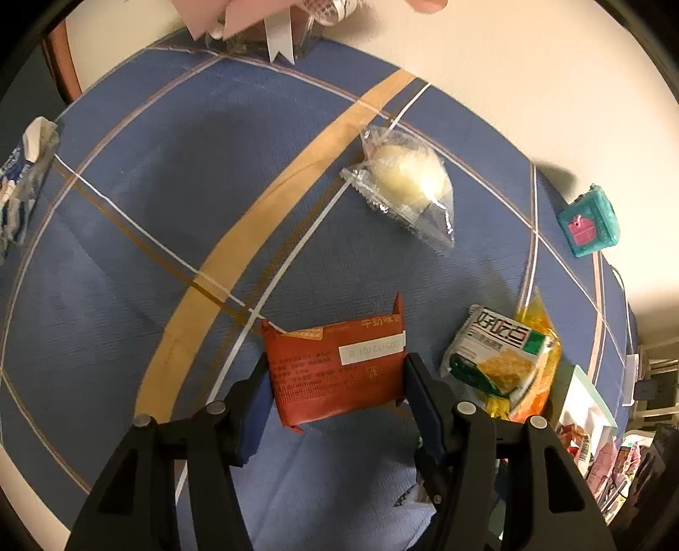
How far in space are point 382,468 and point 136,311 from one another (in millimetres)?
191

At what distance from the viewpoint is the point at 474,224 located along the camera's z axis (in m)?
0.208

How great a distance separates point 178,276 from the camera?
0.466 ft

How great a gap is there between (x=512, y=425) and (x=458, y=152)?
26.5cm

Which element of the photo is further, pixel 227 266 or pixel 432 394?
pixel 227 266

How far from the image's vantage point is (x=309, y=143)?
0.188 meters

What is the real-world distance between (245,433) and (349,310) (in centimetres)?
10.8

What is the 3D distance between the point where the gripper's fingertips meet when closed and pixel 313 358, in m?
0.029

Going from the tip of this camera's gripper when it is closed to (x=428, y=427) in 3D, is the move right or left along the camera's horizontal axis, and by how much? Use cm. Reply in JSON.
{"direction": "right", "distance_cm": 3.0}

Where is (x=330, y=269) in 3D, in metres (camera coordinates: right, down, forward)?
(-0.005, -0.014, 0.167)

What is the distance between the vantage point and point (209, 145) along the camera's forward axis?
167 mm

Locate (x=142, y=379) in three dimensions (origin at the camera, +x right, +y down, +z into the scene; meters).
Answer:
(-0.121, 0.055, 0.122)

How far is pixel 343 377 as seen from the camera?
10.5 cm

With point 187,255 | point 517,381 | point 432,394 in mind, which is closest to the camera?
point 432,394

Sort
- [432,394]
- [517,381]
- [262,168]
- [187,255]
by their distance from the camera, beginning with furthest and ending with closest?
[262,168], [187,255], [517,381], [432,394]

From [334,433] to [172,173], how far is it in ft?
0.714

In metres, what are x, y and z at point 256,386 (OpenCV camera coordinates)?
(-0.029, 0.034, 0.085)

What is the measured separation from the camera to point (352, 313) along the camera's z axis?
6.44 inches

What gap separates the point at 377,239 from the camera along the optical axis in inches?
7.09

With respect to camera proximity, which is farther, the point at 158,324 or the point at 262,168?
the point at 262,168

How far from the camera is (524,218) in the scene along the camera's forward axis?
9.22 inches

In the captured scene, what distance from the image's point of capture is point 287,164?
17.8 centimetres

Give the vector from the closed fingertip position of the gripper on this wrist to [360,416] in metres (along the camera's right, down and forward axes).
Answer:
(0.014, 0.044, 0.019)

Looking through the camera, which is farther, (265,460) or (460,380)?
(460,380)

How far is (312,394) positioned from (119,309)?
0.456ft

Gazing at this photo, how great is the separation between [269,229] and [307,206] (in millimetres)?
31

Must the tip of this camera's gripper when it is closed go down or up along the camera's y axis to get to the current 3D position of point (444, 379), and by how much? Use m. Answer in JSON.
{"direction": "down", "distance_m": 0.028}
